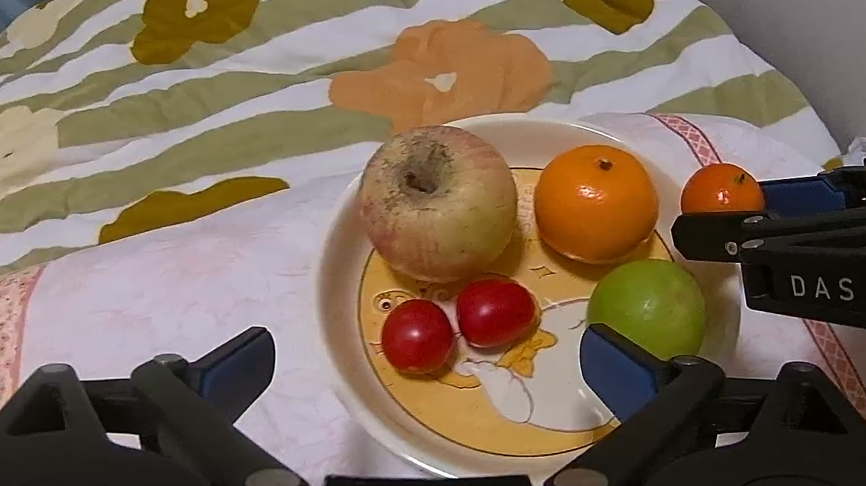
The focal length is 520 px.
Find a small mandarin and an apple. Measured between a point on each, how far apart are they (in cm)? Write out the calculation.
Small mandarin: at (594, 197), depth ~ 22.9 cm
Apple: at (437, 194), depth ~ 21.9 cm
Difference across the image ~ 7.1 cm
Depth difference = 22.9 - 21.9 = 1.0 cm
Straight-line distance = sqrt(difference across the image**2 + depth difference**2) = sqrt(7.1**2 + 1.0**2) = 7.2 cm
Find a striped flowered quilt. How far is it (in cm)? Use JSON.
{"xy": [150, 99], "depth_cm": 67.0}
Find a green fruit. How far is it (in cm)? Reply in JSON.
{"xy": [652, 301], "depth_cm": 19.2}
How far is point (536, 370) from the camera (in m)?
0.225
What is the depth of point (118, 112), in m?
0.659
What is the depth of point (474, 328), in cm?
22.1
